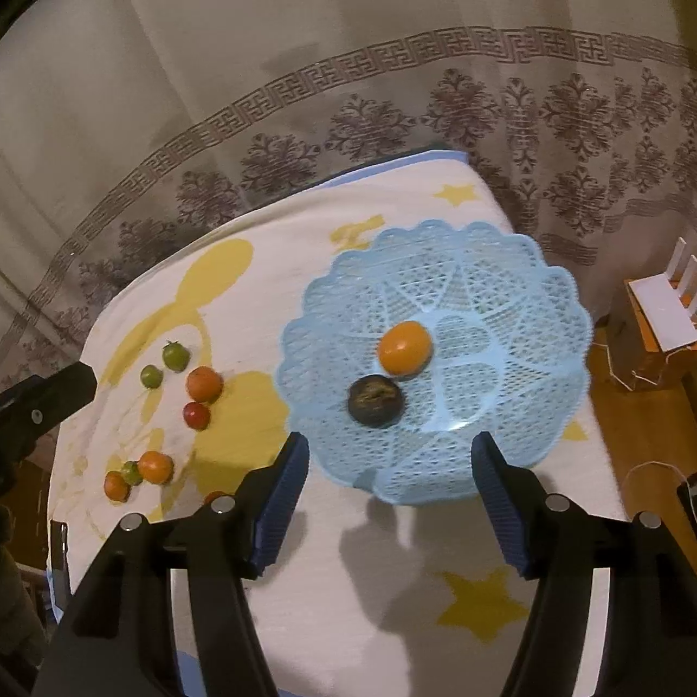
Is the measured width of the dark fruit at column 377, row 402 below 2cm?
Answer: No
If the robot picked up the light blue basket at column 503, row 316, would it need to carry it left or right to reach the dark fruit at column 377, row 402?
Answer: left
Move the red fruit at column 196, row 414, not the camera: which way, horizontally, gets it centred in the image?
Answer: right
